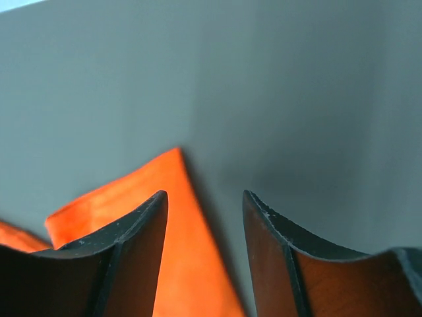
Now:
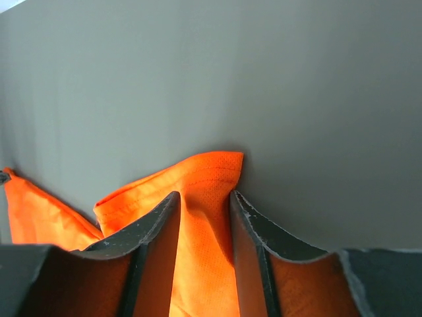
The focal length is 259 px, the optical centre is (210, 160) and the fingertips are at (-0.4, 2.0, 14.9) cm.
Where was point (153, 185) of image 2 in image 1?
[105, 196]
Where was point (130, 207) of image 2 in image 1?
[81, 219]
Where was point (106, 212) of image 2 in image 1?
[57, 225]
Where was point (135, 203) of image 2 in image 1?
[86, 214]
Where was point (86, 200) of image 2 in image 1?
[31, 218]
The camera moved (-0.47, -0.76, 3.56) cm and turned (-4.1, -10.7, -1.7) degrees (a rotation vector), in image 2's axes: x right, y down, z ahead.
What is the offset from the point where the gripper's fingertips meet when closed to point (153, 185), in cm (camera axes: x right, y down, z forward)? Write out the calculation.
In image 1: (105, 196)
Lens distortion: small, but the parallax is too slight for a reliable depth
Depth by eye ≈ 18.5 cm
Right of the camera = (x − centre x) × depth ÷ focal length = (153 − 210) × 18.5 ÷ 259 = -4.1 cm
Down from the camera = (y − centre y) × depth ÷ focal length = (185 − 160) × 18.5 ÷ 259 = 1.8 cm
From the fingertips = (right, down, depth) − fingertips = (-4.1, 1.8, 18.5) − (-0.4, 2.0, 14.9) = (-3.7, -0.2, 3.6) cm
Between the fingers? no
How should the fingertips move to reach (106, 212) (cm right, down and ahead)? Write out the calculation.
In image 1: (57, 225)
Lens distortion: small, but the parallax is too slight for a reliable depth
Depth by eye ≈ 20.1 cm
Right of the camera = (x − centre x) × depth ÷ focal length = (106 − 210) × 20.1 ÷ 259 = -8.1 cm
Down from the camera = (y − centre y) × depth ÷ focal length = (212 − 160) × 20.1 ÷ 259 = 4.0 cm
From the fingertips = (right, down, depth) − fingertips = (-8.1, 4.0, 20.1) − (-0.4, 2.0, 14.9) = (-7.7, 2.0, 5.2) cm
Between the fingers? no
